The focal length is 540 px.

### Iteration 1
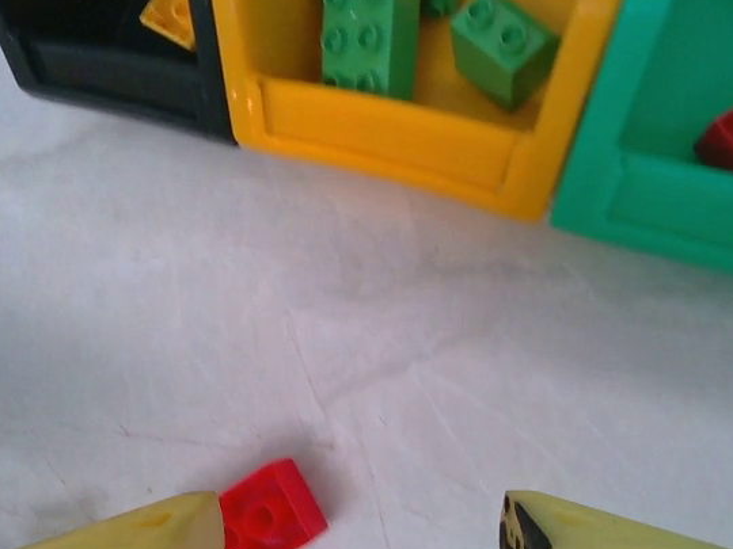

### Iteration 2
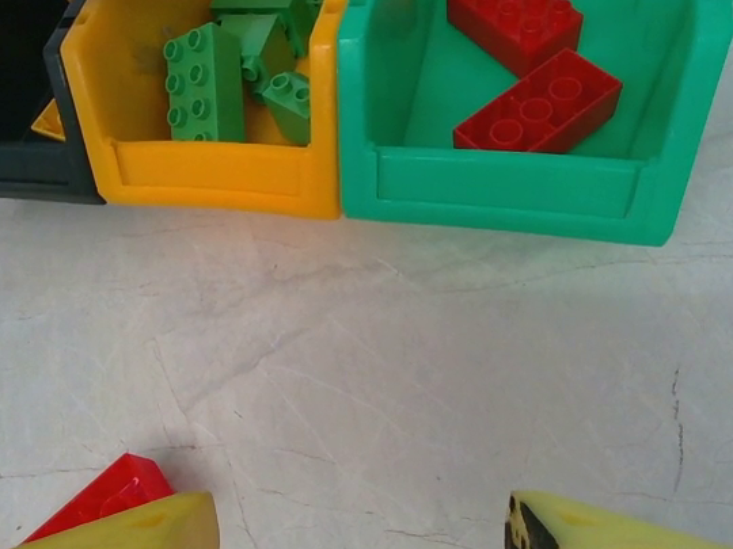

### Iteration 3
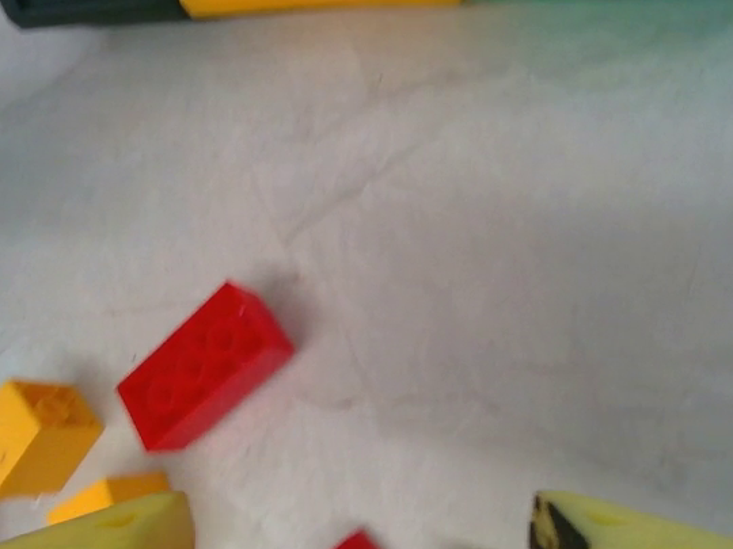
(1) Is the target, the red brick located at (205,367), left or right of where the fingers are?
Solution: Left
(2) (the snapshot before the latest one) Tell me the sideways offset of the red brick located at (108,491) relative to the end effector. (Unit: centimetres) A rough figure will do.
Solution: 9 cm to the left
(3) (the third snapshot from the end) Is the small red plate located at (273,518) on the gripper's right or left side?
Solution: Left
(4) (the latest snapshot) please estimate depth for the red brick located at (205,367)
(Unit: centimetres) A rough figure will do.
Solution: Approximately 19 cm
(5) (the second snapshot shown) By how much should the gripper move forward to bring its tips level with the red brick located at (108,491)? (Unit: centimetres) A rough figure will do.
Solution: Approximately 8 cm
